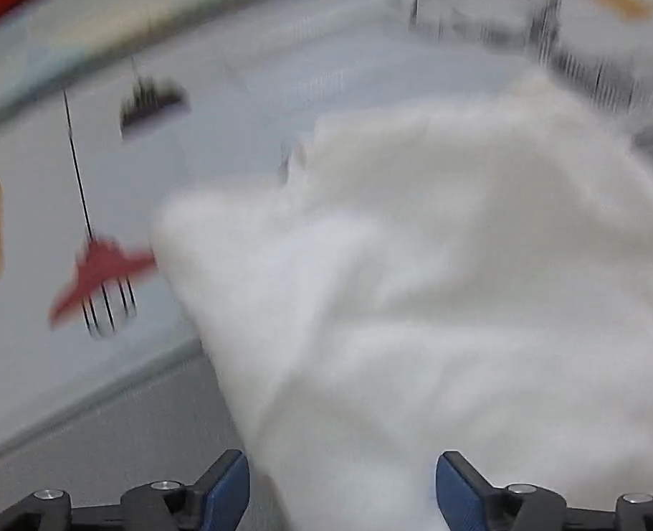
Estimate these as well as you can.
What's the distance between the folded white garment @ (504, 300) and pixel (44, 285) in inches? Around 10 inches
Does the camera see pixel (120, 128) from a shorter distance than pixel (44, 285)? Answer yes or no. No
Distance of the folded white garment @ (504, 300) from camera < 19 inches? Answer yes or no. Yes
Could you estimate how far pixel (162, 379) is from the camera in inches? Around 10 inches
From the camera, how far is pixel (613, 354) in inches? Around 7 inches
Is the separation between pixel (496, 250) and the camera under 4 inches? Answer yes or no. No
